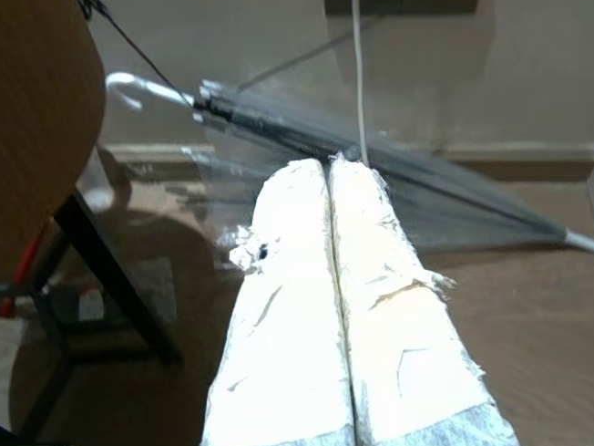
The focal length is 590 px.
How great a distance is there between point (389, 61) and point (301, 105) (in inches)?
5.19

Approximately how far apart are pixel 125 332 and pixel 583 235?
705 mm

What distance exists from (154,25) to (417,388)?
0.74 metres

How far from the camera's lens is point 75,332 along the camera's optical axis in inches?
33.04

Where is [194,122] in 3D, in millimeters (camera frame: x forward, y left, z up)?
(884, 158, 153)

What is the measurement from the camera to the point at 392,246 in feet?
0.31

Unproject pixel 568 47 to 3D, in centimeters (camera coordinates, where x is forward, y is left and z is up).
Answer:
(74.6, -34.2, 22.2)

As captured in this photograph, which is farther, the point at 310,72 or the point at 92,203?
the point at 92,203

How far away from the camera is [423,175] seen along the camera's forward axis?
32.26 inches

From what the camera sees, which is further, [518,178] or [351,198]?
[518,178]

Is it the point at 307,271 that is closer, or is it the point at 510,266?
the point at 307,271

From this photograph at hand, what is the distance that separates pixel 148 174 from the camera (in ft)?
3.25

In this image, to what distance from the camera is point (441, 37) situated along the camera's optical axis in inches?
29.13

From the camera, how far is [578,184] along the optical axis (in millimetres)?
958

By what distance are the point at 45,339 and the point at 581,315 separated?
77.9 cm

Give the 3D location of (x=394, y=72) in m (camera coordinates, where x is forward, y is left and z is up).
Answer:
(0.791, -0.130, 0.203)

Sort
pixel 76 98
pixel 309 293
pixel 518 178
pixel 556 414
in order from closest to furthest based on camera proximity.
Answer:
pixel 309 293, pixel 76 98, pixel 556 414, pixel 518 178

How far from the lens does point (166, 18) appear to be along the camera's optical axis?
72.5 cm

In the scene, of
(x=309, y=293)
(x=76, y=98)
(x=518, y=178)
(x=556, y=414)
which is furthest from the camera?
(x=518, y=178)

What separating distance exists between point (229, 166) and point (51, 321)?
0.35 meters

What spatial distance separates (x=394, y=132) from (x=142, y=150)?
408 mm

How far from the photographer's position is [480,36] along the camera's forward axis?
736 mm

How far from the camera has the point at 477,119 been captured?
871 mm
